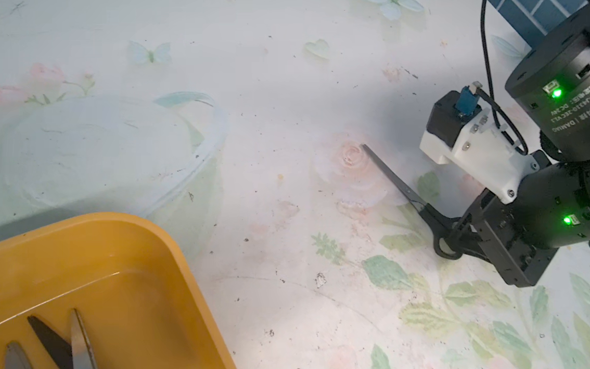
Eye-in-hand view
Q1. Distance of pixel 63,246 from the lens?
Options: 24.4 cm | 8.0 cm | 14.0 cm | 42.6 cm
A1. 24.4 cm

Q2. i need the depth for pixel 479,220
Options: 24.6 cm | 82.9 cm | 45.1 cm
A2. 24.6 cm

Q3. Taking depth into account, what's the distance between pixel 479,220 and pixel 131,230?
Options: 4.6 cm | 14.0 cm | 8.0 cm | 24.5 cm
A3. 24.5 cm

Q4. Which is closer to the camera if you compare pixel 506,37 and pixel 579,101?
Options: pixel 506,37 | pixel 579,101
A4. pixel 579,101

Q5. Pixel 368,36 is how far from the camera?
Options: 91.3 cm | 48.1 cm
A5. 48.1 cm

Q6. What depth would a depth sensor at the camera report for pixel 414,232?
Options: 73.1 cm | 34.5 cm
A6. 34.5 cm

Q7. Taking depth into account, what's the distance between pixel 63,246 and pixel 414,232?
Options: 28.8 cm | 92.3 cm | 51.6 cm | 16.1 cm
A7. 28.8 cm

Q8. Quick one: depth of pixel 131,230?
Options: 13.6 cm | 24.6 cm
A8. 24.6 cm

